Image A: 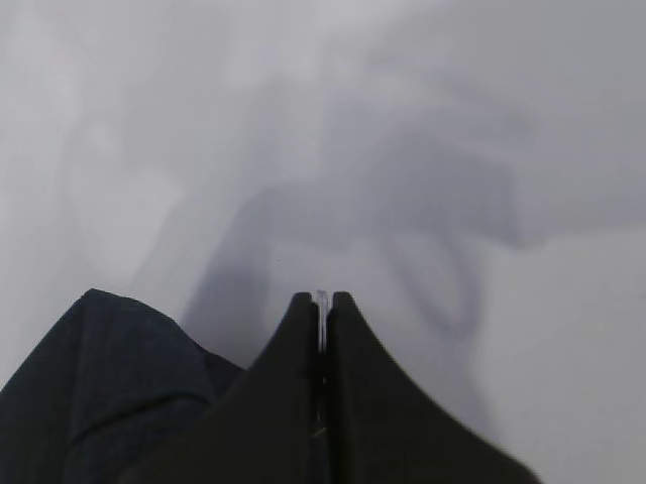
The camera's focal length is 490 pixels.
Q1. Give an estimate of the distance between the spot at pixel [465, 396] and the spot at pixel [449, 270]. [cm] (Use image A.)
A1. 4.5 cm.

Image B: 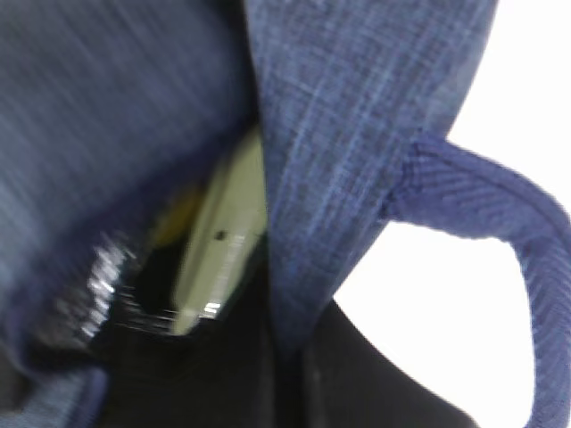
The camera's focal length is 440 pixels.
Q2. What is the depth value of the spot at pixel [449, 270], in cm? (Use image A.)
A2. 18.5 cm.

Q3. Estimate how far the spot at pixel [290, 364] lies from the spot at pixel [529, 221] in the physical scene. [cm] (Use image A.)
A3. 11.8 cm.

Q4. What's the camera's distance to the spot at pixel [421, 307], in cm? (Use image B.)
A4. 28.8 cm.

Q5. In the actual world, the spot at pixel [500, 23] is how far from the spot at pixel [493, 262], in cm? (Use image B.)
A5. 14.3 cm.

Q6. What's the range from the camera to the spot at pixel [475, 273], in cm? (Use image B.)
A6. 27.7 cm.

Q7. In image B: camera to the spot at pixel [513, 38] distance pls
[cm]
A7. 25.7 cm.

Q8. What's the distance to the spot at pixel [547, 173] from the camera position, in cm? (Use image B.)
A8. 26.1 cm.

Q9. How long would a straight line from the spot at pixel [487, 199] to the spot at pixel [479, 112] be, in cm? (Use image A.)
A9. 3.3 cm.

